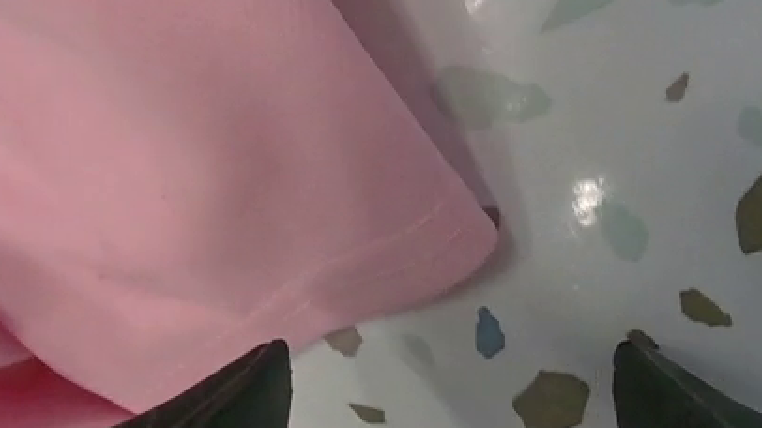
Tell me the sideways offset of the pink cloth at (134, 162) relative to the end effector. No need to be exact.
Answer:
Left: 63 millimeters.
How far ahead, along the approach direction, is the pink cloth from the gripper fingers? No need to be exact.
Answer:
28 millimeters.
